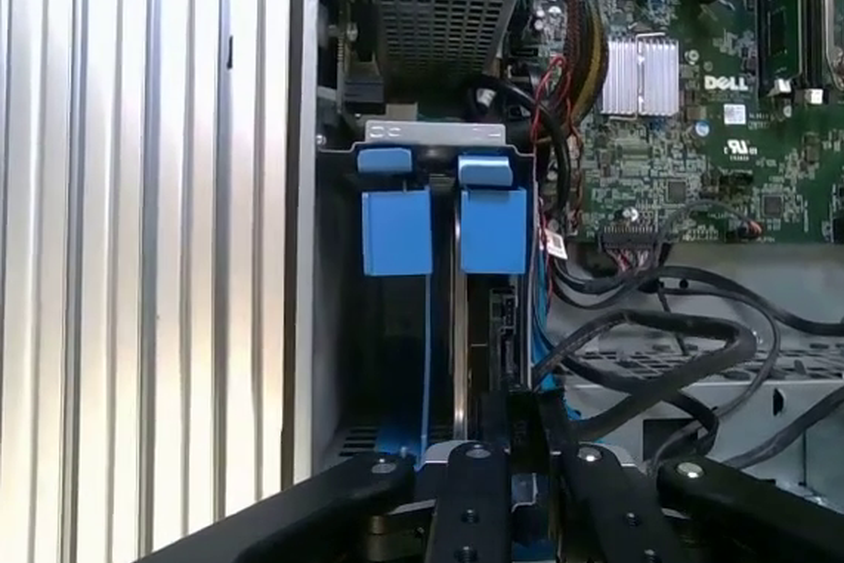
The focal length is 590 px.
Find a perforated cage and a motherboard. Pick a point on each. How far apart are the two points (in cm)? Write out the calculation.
Perforated cage: pixel (445, 8), depth ≈ 21.6 cm
Motherboard: pixel (803, 115), depth ≈ 34.1 cm
Difference in the image plane ≈ 20.5 cm
Depth difference = 34.1 - 21.6 = 12.5 cm
Total distance = √(difference in the image plane² + depth difference²) = √(20.5² + 12.5²) = 24.0 cm
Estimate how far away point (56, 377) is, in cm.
30.3
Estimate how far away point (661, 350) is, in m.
0.33
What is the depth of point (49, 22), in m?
0.31
